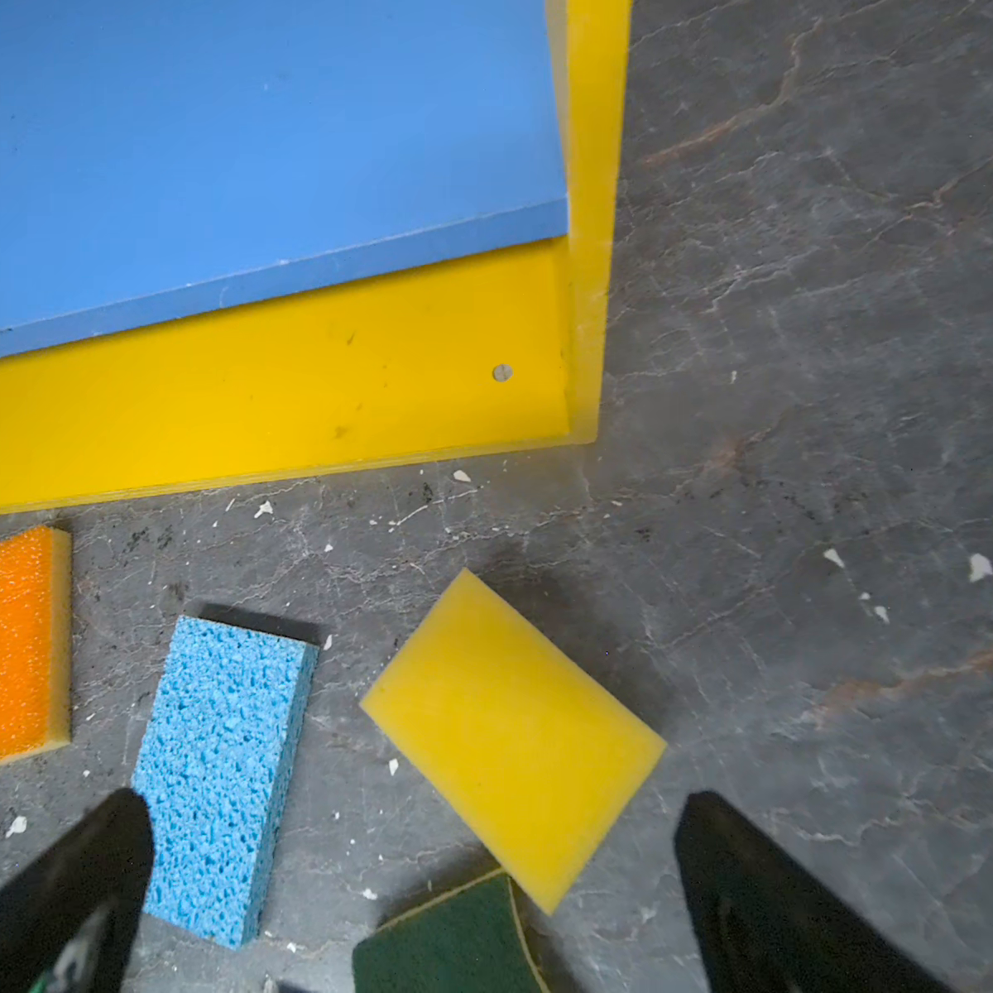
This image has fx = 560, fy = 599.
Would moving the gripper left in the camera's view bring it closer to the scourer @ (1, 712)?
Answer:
yes
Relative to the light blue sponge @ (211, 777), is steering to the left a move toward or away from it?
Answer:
toward
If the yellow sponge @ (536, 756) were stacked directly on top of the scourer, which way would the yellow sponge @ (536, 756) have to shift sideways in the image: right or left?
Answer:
left
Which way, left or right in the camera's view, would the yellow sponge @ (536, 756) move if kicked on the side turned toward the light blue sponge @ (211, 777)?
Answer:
right
